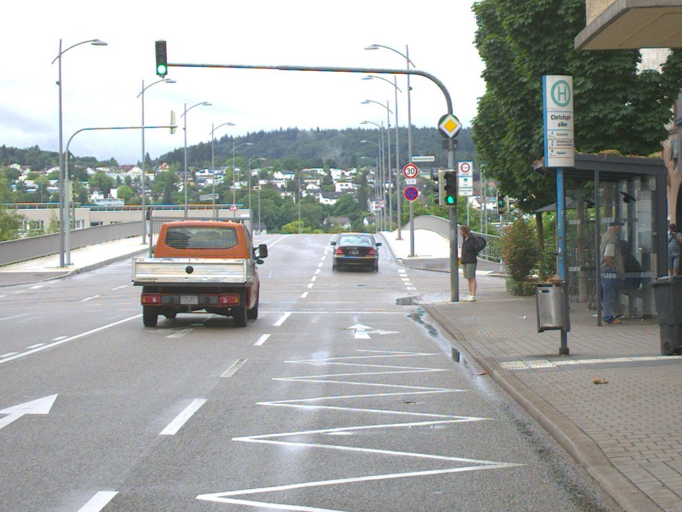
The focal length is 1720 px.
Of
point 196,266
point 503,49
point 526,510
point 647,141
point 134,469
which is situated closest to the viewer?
point 526,510

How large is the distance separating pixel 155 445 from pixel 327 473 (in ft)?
6.38

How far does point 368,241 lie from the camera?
62.5m

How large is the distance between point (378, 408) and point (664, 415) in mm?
2992

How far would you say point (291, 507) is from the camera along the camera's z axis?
32.9 feet

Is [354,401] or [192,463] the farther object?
[354,401]

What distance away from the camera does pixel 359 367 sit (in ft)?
68.0

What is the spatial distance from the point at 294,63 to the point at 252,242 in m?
10.2

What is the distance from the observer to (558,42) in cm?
3303

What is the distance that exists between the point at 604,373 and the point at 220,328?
1303 centimetres

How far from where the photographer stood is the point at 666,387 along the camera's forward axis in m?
16.3

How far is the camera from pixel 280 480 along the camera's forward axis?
36.3 ft

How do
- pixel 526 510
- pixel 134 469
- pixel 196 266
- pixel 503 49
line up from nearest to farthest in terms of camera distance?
pixel 526 510
pixel 134 469
pixel 196 266
pixel 503 49

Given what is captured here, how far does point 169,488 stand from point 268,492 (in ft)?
2.12

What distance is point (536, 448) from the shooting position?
12.7 metres

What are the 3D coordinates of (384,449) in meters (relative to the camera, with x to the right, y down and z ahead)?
(0.32, 1.41, 12.54)

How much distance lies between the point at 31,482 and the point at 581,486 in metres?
3.50

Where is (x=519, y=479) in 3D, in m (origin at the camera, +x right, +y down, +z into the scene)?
(1.17, 1.46, 11.28)

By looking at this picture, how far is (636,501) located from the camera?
1008cm

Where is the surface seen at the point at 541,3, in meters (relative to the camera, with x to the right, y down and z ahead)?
(3.88, -4.84, 33.17)

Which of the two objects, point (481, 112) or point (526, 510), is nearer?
point (526, 510)

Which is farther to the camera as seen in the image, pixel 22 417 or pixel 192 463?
pixel 22 417

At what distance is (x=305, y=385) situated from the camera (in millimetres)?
18094
